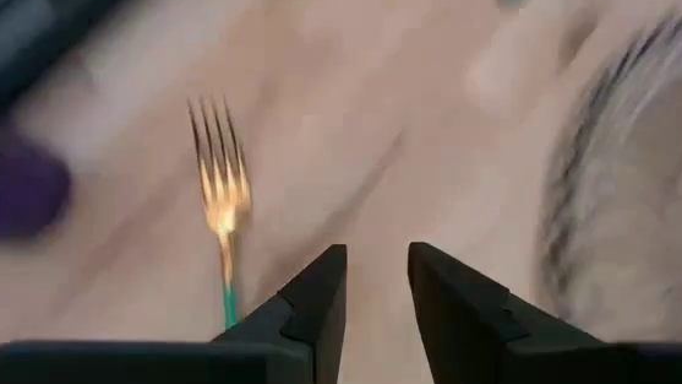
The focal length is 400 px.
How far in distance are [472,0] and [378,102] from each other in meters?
0.095

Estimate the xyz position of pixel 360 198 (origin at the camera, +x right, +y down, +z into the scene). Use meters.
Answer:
(0.011, 0.003, 0.223)

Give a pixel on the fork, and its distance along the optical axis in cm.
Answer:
[223, 203], 22.0 cm

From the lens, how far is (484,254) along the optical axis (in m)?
0.215

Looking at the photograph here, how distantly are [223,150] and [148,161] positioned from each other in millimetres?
43

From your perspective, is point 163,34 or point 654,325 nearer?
point 654,325

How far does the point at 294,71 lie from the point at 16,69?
16.0 cm

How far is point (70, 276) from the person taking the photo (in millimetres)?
213

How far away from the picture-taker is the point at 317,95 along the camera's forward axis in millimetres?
238

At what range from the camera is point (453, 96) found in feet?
0.779

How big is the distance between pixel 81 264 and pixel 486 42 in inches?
10.58

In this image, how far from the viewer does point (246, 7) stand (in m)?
0.252

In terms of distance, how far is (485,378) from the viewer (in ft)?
0.210

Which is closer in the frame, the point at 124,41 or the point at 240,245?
the point at 240,245

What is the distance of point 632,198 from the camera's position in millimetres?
218

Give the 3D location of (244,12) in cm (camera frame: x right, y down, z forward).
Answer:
(-6.1, -11.3, 25.1)

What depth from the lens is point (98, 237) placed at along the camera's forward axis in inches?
8.57
